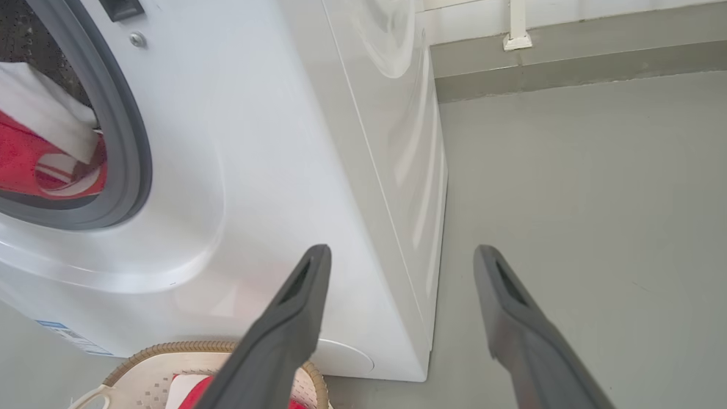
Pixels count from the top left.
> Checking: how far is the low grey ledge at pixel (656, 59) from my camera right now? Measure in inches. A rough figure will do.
Approx. 30 inches.
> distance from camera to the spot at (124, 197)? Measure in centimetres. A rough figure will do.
Approx. 32 centimetres.
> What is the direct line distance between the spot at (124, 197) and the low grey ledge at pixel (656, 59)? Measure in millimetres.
Approx. 1030 millimetres.
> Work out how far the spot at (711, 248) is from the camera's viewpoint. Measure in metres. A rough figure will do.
Approx. 0.46 metres.
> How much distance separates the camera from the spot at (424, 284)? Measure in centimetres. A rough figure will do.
Approx. 44 centimetres.
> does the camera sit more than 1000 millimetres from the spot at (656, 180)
No.
